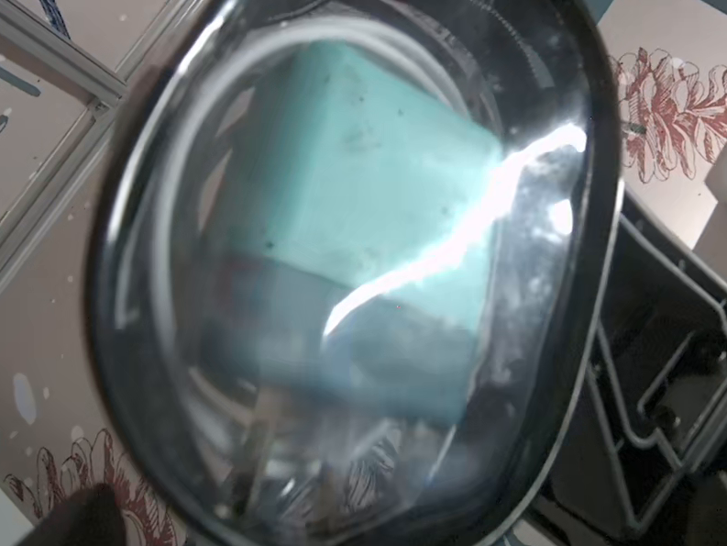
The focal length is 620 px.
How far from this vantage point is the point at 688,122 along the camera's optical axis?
716mm

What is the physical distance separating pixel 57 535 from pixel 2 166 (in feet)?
2.833

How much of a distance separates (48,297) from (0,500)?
0.238 metres

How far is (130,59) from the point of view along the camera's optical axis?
34.28 inches

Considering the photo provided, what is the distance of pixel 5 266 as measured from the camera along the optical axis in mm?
890

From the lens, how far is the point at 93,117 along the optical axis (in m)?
0.881

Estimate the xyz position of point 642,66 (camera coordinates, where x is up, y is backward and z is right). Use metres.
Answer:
(0.244, -0.730, 0.352)

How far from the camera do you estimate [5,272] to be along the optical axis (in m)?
0.892

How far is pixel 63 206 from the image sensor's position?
89.0 cm

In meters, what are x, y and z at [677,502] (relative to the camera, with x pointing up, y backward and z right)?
(-0.045, -0.139, 0.068)

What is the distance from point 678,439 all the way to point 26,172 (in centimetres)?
90.4

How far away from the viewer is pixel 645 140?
2.379 ft

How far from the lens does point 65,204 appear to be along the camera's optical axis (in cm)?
89.0

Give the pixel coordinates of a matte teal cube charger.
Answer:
(366, 216)
